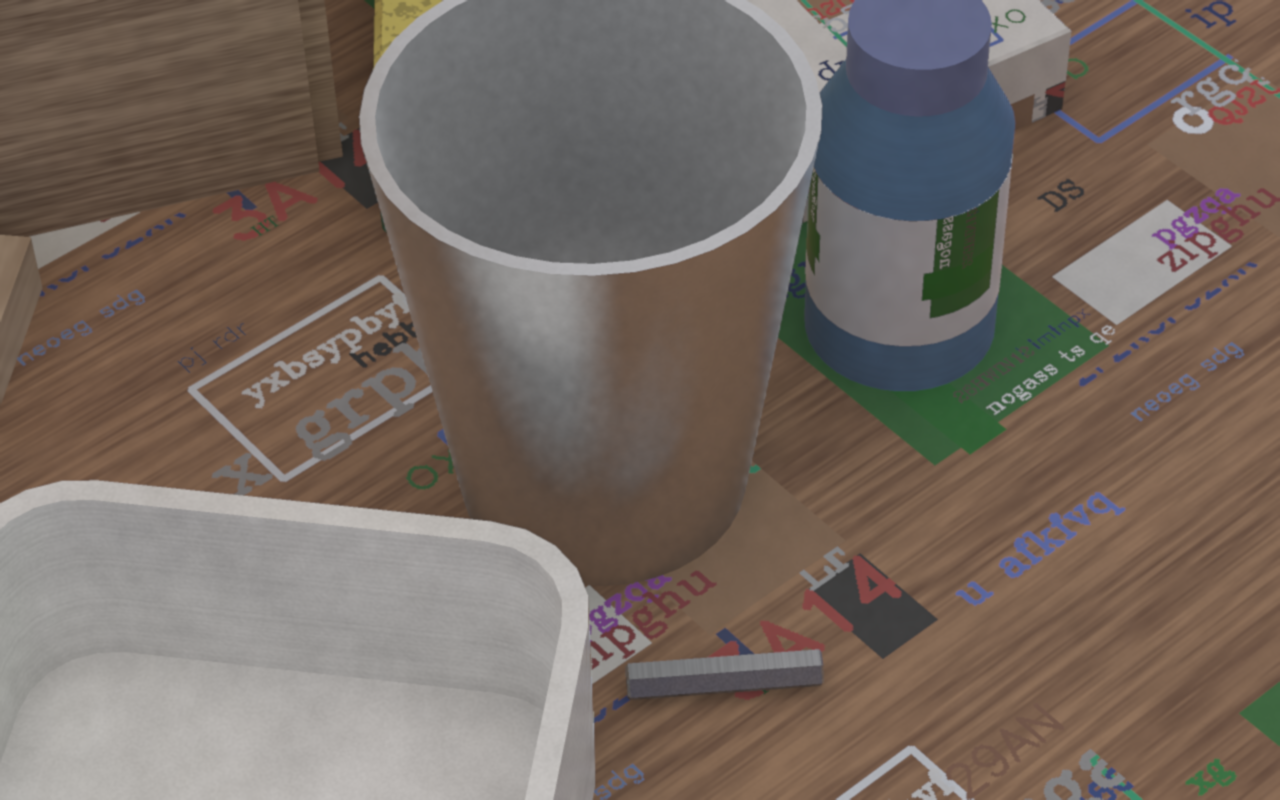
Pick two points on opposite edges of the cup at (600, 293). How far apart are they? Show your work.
Physical size ≈ 7.6 cm
Edge pixels: (404, 293), (786, 293)
Size in the image = 786 − 404 = 382 px
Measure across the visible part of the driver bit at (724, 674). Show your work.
Physical size ≈ 4.1 cm
Edge pixels: (626, 682), (823, 667)
Size in the image = √((823 − 626)² + (682 − 667)²) = 198 px
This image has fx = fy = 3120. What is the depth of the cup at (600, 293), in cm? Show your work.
Depth = focal length × physical size ÷ size in the image = 3120 × 7.6 ÷ 382 = 62.1 cm
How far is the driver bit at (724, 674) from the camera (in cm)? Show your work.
Depth = focal length × physical size ÷ size in the image = 3120 × 4.1 ÷ 198 = 64.6 cm
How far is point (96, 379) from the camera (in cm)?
71.0
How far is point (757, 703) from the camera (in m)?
0.645
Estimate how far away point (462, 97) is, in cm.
64.3
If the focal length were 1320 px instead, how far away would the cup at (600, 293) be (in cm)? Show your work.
Depth = focal length × physical size ÷ size in the image = 1320 × 7.6 ÷ 382 = 26.3 cm
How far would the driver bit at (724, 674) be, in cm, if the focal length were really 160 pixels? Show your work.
Depth = focal length × physical size ÷ size in the image = 160 × 4.1 ÷ 198 = 3.3 cm
